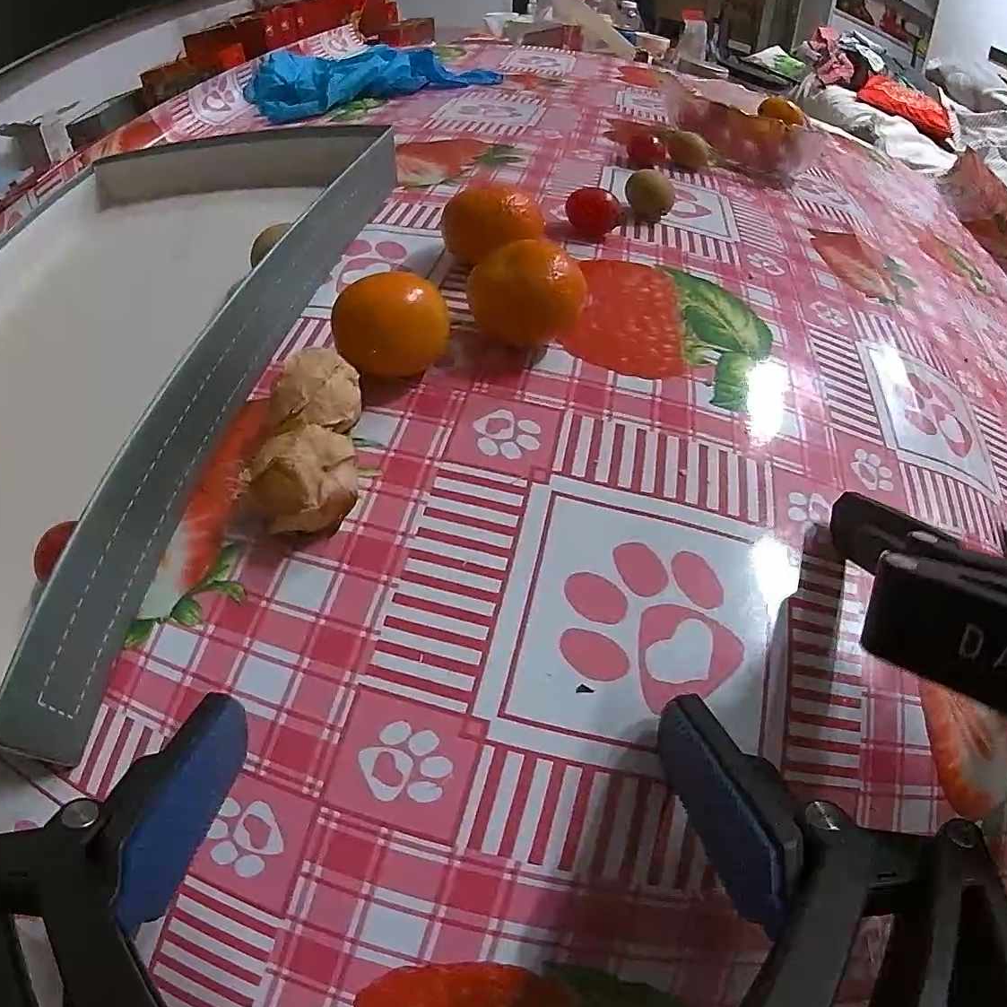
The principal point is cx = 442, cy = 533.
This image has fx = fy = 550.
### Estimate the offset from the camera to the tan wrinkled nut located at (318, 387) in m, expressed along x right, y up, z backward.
-0.034, 0.041, -0.137

